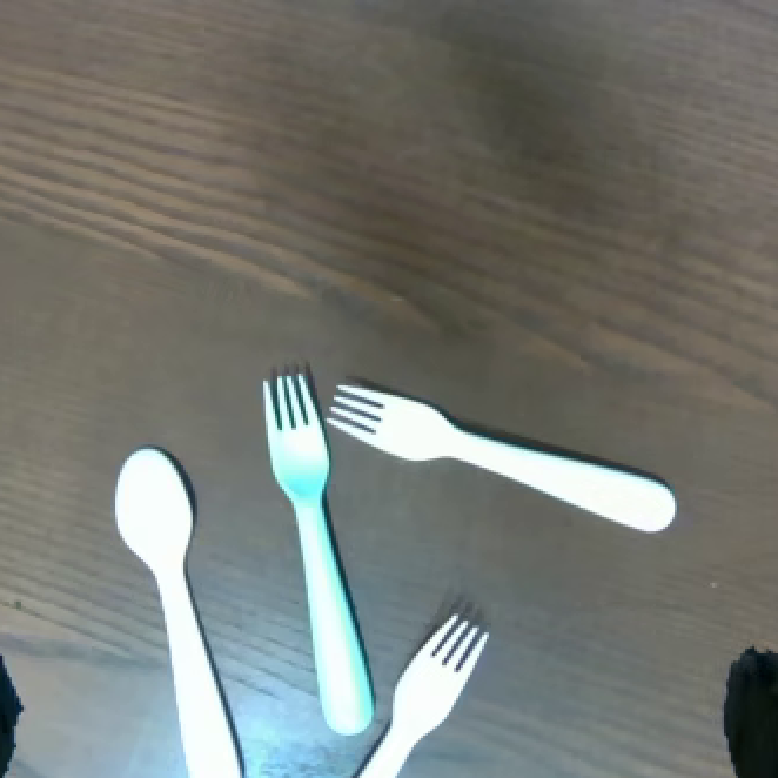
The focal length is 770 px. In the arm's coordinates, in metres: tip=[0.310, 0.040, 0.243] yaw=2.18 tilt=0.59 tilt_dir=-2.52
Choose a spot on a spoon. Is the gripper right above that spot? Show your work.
Spoon: at (153, 506)
Spot straight below the gripper: (360, 572)
Gap right in the picture ≈ -0.095 m
Gap up in the picture ≈ 0.028 m
Picture right, in the arm's axes = (cos(yaw), sin(yaw)) = (cos(2.18), sin(2.18)) = (-0.572, 0.820)
Picture up, in the arm's axes = (-sin(yaw), cos(yaw)) = (-0.820, -0.572)
Move = gap right × picture right + gap up × picture up = -0.095 × (-0.572, 0.820) + 0.028 × (-0.820, -0.572) = (0.031, -0.094) m
Target = tip + move = (0.310, 0.040) + (0.031, -0.094) = (0.341, -0.054) m
Length of the move = √(0.031² + (-0.094)²) = 0.099 m
Lined up (within 0.02 m)? 0.099 ≥ 0.02, so no
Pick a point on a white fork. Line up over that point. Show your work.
White fork: at (398, 424)
Spot straight below the gripper: (360, 572)
Gap right in the picture ≈ 0.016 m
Gap up in the picture ≈ 0.067 m
Picture right, in the arm's axes = (cos(yaw), sin(yaw)) = (cos(2.18), sin(2.18)) = (-0.572, 0.820)
Picture up, in the arm's axes = (-sin(yaw), cos(yaw)) = (-0.820, -0.572)
Move = gap right × picture right + gap up × picture up = 0.016 × (-0.572, 0.820) + 0.067 × (-0.820, -0.572) = (-0.064, -0.025) m
Target = tip + move = (0.310, 0.040) + (-0.064, -0.025) = (0.246, 0.015) m
Length of the move = √((-0.064)² + (-0.025)²) = 0.069 m
Lined up to begin with (within 0.02 m)? 0.069 ≥ 0.02, so no
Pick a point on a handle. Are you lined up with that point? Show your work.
Handle: at (346, 696)
Spot straight below the gripper: (360, 572)
Gap right in the picture ≈ -0.005 m
Gap up in the picture ≈ -0.055 m
Picture right, in the arm's axes = (cos(yaw), sin(yaw)) = (cos(2.18), sin(2.18)) = (-0.572, 0.820)
Picture up, in the arm's axes = (-sin(yaw), cos(yaw)) = (-0.820, -0.572)
Move = gap right × picture right + gap up × picture up = -0.005 × (-0.572, 0.820) + (-0.055) × (-0.820, -0.572) = (0.048, 0.027) m
Target = tip + move = (0.310, 0.040) + (0.048, 0.027) = (0.358, 0.067) m
Length of the move = √(0.048² + 0.027²) = 0.055 m
Lined up (within 0.02 m)? 0.055 ≥ 0.02, so no
